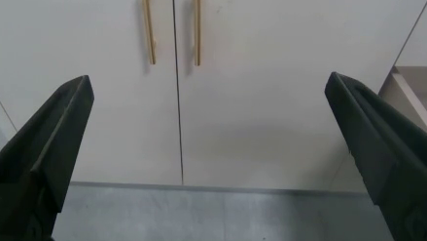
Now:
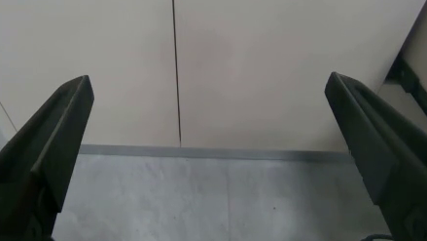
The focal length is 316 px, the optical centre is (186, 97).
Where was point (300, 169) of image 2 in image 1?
[287, 201]
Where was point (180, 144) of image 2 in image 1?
[182, 183]
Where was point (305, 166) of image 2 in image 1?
[293, 199]
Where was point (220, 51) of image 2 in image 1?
[216, 117]
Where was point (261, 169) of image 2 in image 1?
[253, 202]
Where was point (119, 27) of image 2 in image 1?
[132, 100]
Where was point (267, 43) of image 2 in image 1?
[256, 112]
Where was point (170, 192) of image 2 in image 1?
[174, 223]
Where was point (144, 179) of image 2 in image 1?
[151, 211]
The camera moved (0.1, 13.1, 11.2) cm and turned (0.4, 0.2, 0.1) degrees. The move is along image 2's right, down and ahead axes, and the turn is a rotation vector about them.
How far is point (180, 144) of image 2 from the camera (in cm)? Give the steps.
In image 1: (182, 183)
Lens distortion: small
Corrected for the turn = (182, 183) rotated by (-0.4, -0.2, -0.1) degrees = (181, 185)
Parallax in y = 185 - 144 = 41 px
Pixels from centre = 185 - 97 = 88 px
Depth = (focal length * move down - pixels from centre * move ahead) / parallax = (316 * 13.1 - 88 * 11.2) / 41 = (4139.6 - 985.6) / 41 = 3154 / 41 = 76.9 cm
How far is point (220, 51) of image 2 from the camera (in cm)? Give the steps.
In image 1: (216, 117)
Lens distortion: small
Corrected for the turn = (216, 117) rotated by (-0.4, -0.2, -0.1) degrees = (215, 119)
Parallax in y = 119 - 51 = 68 px
Pixels from centre = 119 - 97 = 22 px
Depth = (focal length * move down - pixels from centre * move ahead) / parallax = (316 * 13.1 - 22 * 11.2) / 68 = (4139.6 - 246.4) / 68 = 3893.2 / 68 = 57.3 cm
